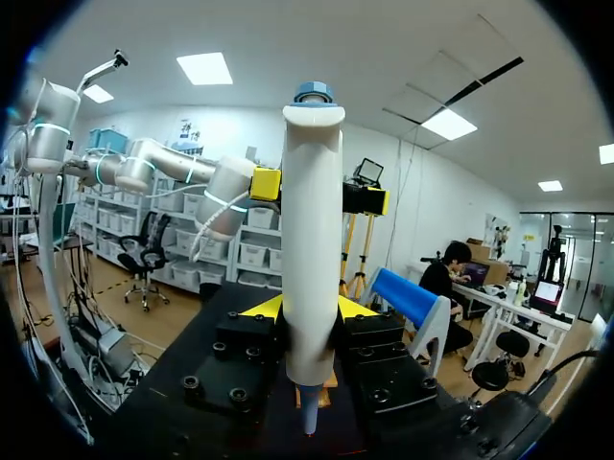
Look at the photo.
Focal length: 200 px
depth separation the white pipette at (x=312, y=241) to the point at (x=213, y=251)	1.88 m
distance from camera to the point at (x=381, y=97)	1.88 m
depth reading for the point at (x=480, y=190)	3.02 m
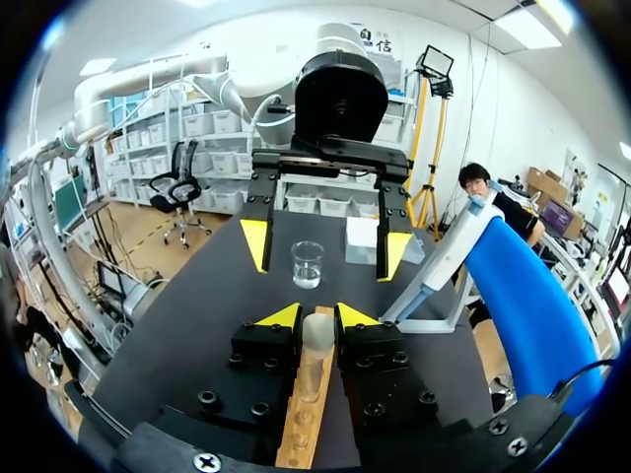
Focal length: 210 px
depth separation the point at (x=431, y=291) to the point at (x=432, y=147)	1.68 m
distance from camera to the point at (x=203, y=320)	0.33 m
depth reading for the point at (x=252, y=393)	0.05 m
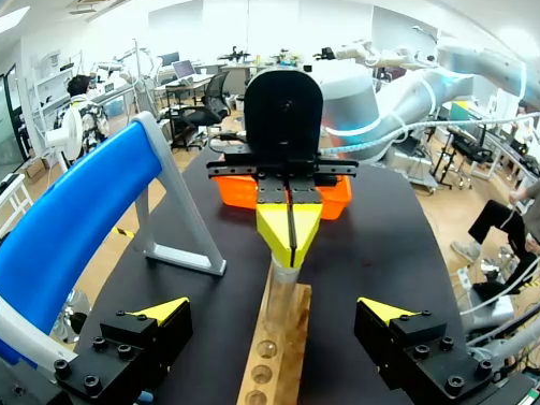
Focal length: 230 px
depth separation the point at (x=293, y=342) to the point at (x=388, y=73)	3.45 m
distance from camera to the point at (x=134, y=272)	0.36 m
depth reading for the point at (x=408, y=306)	0.32 m
